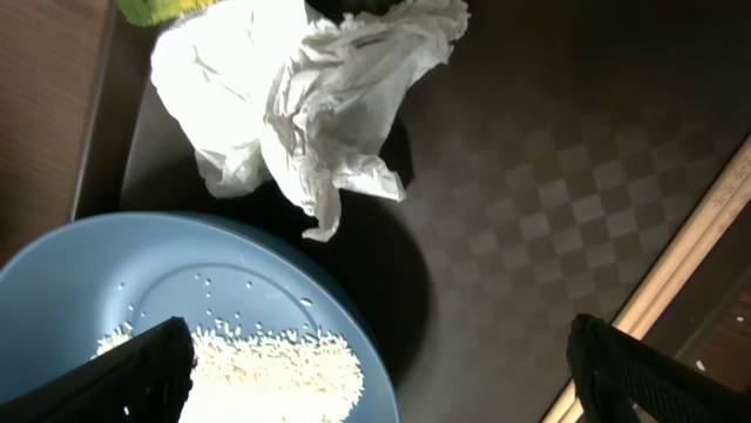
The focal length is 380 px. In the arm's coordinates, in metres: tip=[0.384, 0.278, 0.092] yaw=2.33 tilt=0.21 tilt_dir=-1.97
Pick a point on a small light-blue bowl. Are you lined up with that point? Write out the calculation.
Small light-blue bowl: pixel (191, 266)
Spot straight below the gripper: (390, 233)
Error right in the image ≈ -0.108 m
Error up in the image ≈ -0.022 m
Image right, in the arm's axes = (cos(yaw), sin(yaw)) = (cos(2.33), sin(2.33)) = (-0.688, 0.725)
Image up, in the arm's axes = (-sin(yaw), cos(yaw)) = (-0.725, -0.688)
Move = error right × image right + error up × image up = -0.108 × (-0.688, 0.725) + (-0.022) × (-0.725, -0.688) = (0.090, -0.063) m
New position = tip + move = (0.384, 0.278) + (0.090, -0.063) = (0.474, 0.215) m
Length of the move = √(0.090² + (-0.063)²) = 0.110 m
Lined up (within 0.02 m)? 0.110 ≥ 0.02, so no
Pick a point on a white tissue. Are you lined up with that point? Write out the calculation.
White tissue: pixel (283, 84)
Spot straight below the gripper: (390, 233)
Error right in the image ≈ -0.041 m
Error up in the image ≈ 0.069 m
Image right, in the arm's axes = (cos(yaw), sin(yaw)) = (cos(2.33), sin(2.33)) = (-0.688, 0.725)
Image up, in the arm's axes = (-sin(yaw), cos(yaw)) = (-0.725, -0.688)
Move = error right × image right + error up × image up = -0.041 × (-0.688, 0.725) + 0.069 × (-0.725, -0.688) = (-0.022, -0.077) m
New position = tip + move = (0.384, 0.278) + (-0.022, -0.077) = (0.362, 0.201) m
Length of the move = √((-0.022)² + (-0.077)²) = 0.080 m
Lined up (within 0.02 m)? 0.080 ≥ 0.02, so no
